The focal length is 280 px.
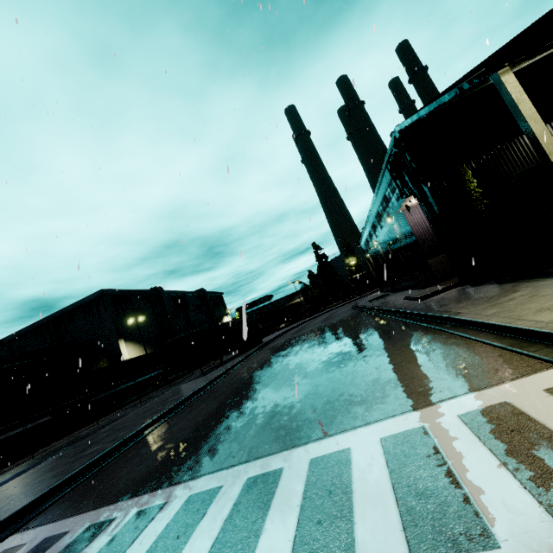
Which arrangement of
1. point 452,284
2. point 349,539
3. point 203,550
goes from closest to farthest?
point 349,539 → point 203,550 → point 452,284

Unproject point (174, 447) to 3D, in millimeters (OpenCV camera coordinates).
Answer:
(-2682, 4508, 7305)

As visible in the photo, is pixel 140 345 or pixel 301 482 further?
pixel 140 345

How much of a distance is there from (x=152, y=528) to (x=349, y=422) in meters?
3.28

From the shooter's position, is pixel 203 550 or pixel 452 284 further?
pixel 452 284

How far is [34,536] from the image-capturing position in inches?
210

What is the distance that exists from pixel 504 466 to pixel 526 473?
187 millimetres

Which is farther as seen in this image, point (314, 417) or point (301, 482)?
point (314, 417)

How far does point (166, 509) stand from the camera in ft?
14.1

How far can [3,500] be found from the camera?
789cm

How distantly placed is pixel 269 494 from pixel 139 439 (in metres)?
8.18

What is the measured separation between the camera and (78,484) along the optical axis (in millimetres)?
7336

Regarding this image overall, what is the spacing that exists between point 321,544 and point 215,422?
243 inches

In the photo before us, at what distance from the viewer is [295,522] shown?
294 centimetres

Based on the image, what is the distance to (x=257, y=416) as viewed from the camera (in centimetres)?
702

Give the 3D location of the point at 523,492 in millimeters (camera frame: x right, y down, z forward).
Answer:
(2013, 1766, 2256)

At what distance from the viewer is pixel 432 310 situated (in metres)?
9.99

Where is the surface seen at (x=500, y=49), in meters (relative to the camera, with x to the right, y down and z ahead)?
(9.74, -9.86, 12.02)

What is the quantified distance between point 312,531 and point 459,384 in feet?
10.5

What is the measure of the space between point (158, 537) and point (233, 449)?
2005 millimetres

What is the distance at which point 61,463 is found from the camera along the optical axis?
987cm

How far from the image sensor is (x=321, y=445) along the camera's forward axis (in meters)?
4.32

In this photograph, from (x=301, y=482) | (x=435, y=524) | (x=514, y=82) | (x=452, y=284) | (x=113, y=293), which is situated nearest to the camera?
(x=435, y=524)
